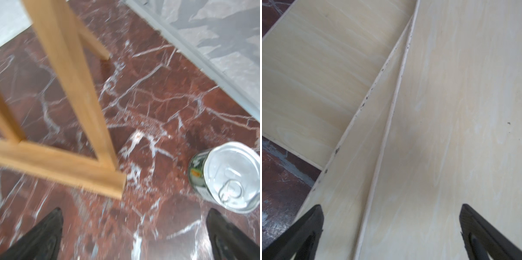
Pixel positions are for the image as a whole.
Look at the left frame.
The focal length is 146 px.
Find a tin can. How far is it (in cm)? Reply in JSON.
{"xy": [232, 175], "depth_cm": 17.4}
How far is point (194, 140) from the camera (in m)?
0.249
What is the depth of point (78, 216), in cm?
22.7
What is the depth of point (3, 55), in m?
0.306
